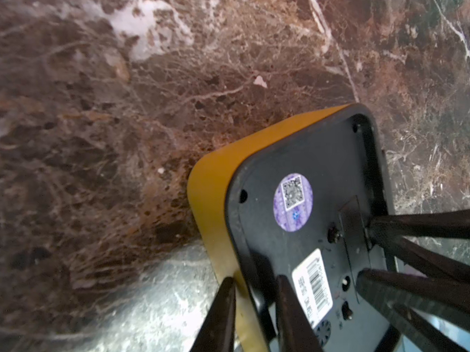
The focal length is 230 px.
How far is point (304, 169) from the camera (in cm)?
10.4
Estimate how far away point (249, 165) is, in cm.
8.3
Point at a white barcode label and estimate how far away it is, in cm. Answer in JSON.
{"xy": [308, 274], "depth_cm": 10.8}
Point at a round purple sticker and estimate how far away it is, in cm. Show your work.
Location: (292, 199)
Edge pixels: (293, 173), (293, 231)
Apparent size = 231 - 173 = 58 px
Physical size ≈ 2.4 cm
Distance from the camera = focal length · physical size / apparent size = 230 · 2.4 / 58 = 9.5 cm
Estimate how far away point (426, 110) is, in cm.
26.3
